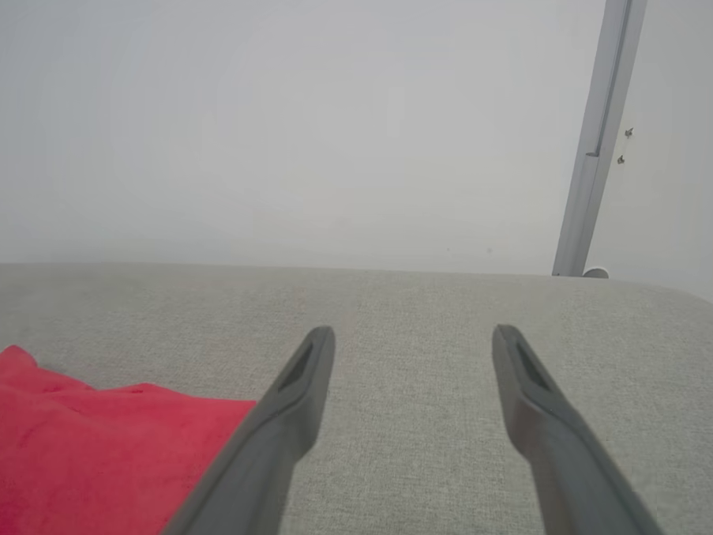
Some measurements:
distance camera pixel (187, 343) 34.9 cm.
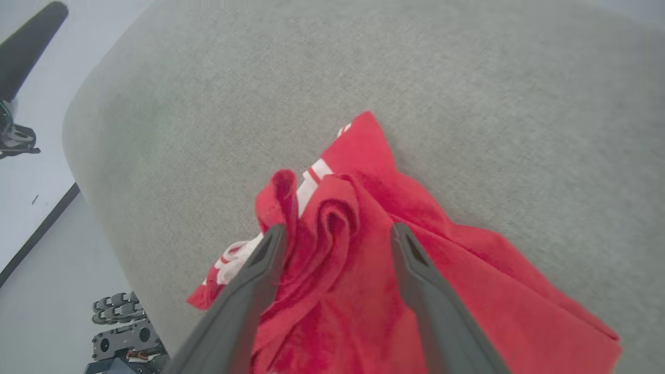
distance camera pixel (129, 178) 27.4 cm.
